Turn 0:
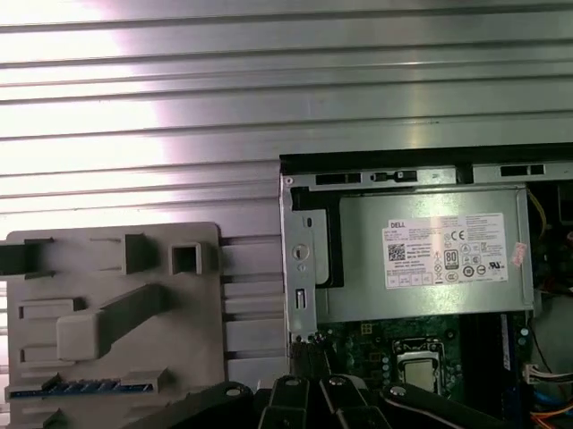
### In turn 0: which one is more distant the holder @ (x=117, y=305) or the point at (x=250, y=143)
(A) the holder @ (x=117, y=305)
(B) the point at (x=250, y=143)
B

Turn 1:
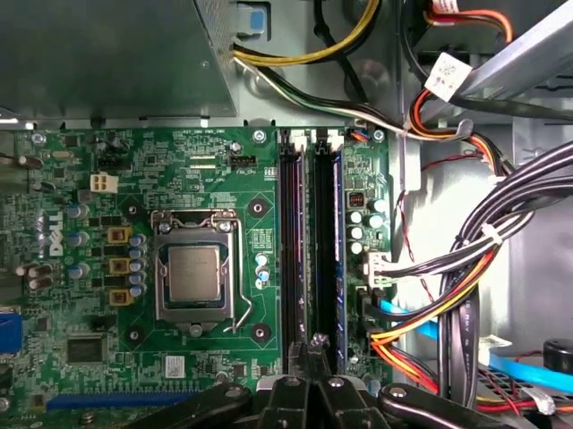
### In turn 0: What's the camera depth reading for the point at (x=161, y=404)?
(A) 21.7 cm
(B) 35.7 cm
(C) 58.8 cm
B

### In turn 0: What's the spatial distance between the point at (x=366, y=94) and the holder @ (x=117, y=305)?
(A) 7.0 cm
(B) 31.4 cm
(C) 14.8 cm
B

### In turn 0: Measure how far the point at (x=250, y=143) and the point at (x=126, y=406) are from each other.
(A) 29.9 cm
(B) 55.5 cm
A

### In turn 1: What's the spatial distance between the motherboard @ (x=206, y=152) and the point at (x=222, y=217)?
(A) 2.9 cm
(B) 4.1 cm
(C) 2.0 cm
B

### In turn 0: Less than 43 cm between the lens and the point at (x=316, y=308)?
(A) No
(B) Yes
B

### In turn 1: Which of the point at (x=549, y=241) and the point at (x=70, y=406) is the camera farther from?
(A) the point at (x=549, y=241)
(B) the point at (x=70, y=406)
A

